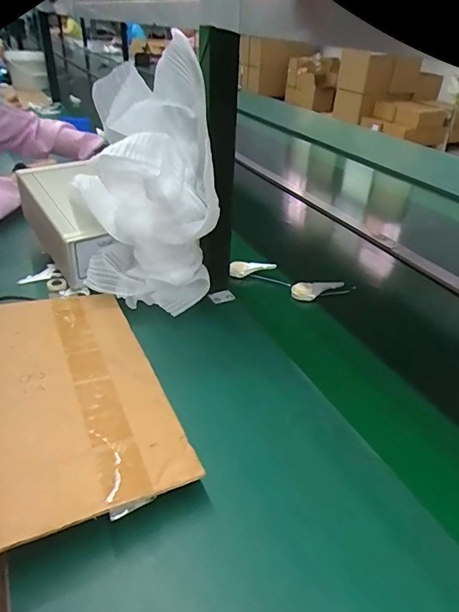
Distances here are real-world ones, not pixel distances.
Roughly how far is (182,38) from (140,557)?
573 mm

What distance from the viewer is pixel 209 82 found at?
57.0 centimetres

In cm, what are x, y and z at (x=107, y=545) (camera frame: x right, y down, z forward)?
(-11.0, 21.7, 39.3)

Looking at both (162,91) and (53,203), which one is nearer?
(162,91)

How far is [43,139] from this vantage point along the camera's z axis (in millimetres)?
1185

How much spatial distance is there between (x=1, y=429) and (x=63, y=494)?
0.345ft

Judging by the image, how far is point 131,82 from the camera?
607 millimetres

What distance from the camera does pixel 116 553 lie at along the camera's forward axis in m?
0.39

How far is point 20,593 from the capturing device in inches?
14.07

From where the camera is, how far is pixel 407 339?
3.532 feet

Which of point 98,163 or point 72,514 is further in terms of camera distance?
point 98,163

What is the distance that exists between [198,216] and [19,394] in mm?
344

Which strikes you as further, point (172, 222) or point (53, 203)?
point (53, 203)

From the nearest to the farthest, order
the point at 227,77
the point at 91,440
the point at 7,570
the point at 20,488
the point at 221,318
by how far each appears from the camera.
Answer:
the point at 7,570
the point at 20,488
the point at 91,440
the point at 227,77
the point at 221,318

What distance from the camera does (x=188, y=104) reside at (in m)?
0.61

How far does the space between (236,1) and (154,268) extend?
0.39 m

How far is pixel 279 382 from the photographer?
0.61 meters

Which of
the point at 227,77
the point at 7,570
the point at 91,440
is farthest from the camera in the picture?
the point at 227,77

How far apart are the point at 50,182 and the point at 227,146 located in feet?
1.18

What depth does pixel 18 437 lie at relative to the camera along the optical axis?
440mm

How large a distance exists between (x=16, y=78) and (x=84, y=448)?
2621mm

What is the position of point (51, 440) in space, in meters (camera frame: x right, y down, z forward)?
(-0.183, 0.139, 0.448)

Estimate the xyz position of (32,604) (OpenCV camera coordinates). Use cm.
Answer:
(-16.3, 24.7, 35.9)
